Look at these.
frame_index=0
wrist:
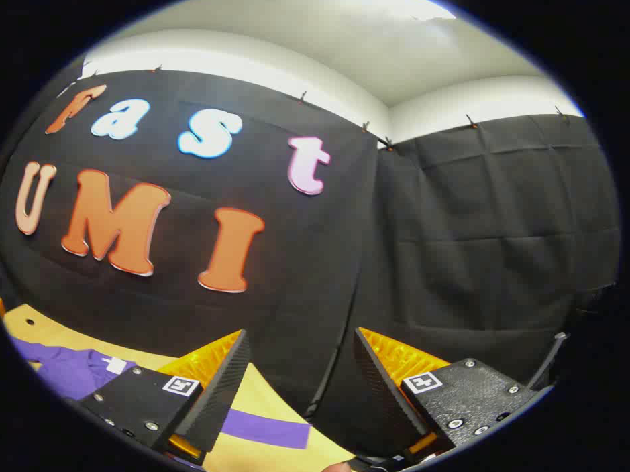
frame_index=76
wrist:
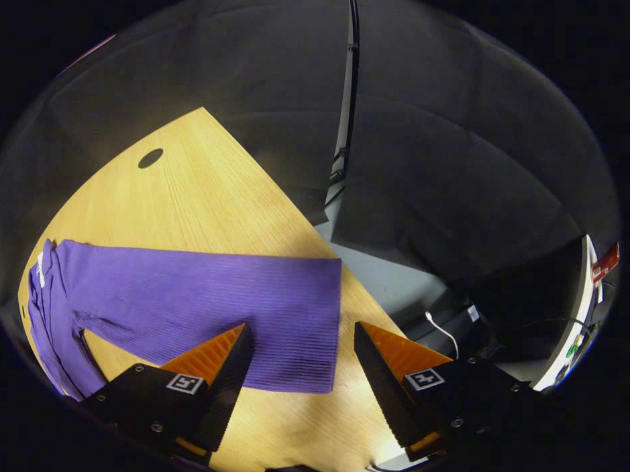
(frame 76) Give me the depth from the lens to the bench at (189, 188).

The depth is 226 millimetres.

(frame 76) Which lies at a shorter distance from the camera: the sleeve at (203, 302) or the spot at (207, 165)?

The sleeve at (203, 302) sits closer.

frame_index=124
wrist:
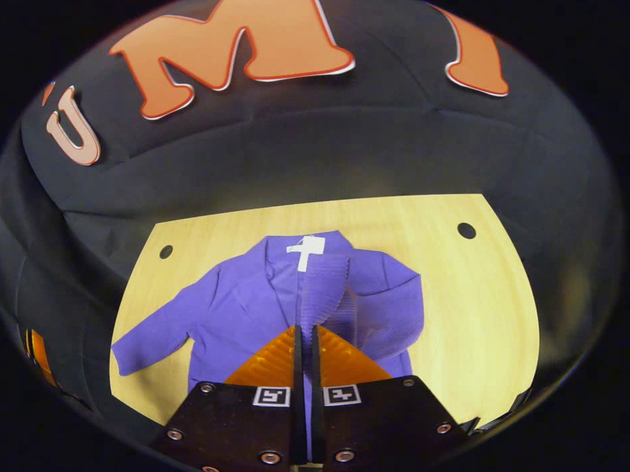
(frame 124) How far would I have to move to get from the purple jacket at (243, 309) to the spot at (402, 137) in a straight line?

Somewhere around 483 millimetres.

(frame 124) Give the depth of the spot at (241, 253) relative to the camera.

It's about 494 millimetres away.

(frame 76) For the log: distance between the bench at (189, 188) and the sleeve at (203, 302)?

159 millimetres

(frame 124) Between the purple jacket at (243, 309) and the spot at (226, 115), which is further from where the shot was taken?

The purple jacket at (243, 309) is further.

